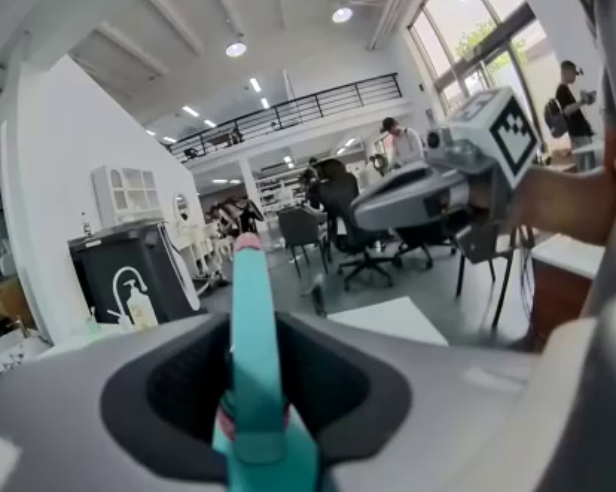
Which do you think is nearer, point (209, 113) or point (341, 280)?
point (341, 280)

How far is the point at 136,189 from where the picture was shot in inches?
96.66

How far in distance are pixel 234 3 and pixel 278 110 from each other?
11.523 feet

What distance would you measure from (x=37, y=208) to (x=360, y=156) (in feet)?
32.919

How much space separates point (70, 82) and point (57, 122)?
0.753m

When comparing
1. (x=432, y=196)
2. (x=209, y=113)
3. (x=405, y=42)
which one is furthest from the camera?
(x=209, y=113)

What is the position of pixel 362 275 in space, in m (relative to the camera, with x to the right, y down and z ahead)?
(0.579, 0.320, 2.484)

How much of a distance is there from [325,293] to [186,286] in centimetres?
130.3

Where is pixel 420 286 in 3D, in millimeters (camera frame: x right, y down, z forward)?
(981, 364, 1988)

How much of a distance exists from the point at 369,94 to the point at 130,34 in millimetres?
7440

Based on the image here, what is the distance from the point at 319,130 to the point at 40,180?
674.3 cm

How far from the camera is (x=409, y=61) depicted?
500.9 centimetres

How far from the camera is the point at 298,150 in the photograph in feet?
25.556

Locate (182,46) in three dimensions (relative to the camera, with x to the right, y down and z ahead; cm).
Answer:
(-360.2, -619.0, 447.8)

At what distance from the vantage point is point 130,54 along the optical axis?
3.532m

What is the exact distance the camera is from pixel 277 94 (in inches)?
291.98

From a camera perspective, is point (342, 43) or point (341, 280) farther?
point (342, 43)

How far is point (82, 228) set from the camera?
153.8cm

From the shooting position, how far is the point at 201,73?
17.811 ft

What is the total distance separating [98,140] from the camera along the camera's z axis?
76.32 inches

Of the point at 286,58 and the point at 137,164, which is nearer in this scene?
the point at 137,164

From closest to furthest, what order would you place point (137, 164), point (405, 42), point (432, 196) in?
point (432, 196)
point (137, 164)
point (405, 42)

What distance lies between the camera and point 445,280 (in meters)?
1.960
